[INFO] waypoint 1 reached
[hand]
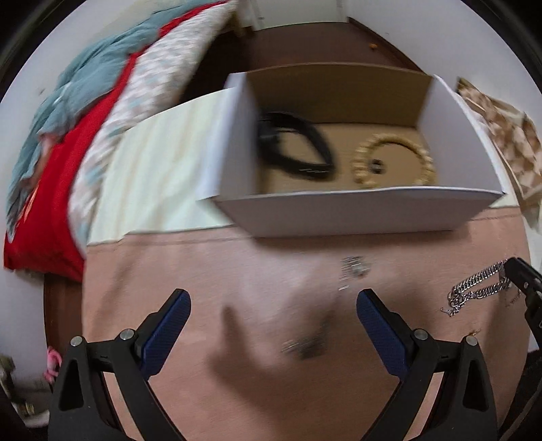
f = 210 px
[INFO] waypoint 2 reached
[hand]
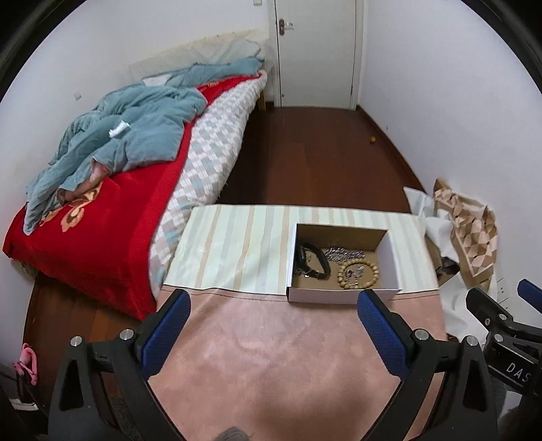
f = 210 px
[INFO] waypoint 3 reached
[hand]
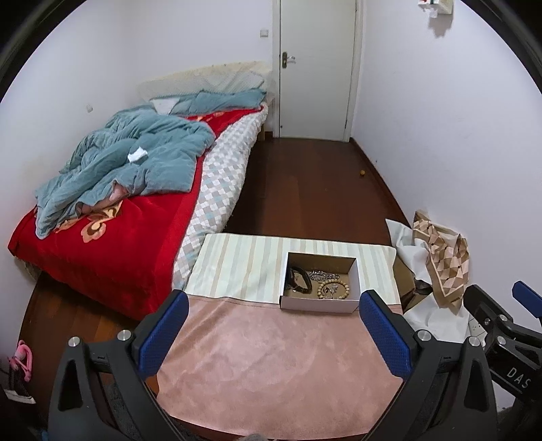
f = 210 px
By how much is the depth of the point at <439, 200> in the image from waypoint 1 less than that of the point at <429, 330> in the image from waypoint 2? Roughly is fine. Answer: 19 centimeters
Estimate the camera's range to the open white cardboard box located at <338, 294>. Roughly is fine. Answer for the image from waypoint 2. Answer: 28 centimeters
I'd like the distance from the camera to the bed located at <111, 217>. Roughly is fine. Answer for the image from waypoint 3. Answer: 60 centimeters
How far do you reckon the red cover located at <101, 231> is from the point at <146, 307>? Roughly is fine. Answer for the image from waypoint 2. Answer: 22 centimeters
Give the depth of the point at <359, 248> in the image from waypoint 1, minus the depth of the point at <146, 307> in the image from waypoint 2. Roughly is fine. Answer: -26 centimeters
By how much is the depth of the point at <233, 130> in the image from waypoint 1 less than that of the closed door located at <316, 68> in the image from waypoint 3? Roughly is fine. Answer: 151 centimeters
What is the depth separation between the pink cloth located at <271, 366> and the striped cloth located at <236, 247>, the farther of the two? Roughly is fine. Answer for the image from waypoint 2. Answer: 14 centimeters
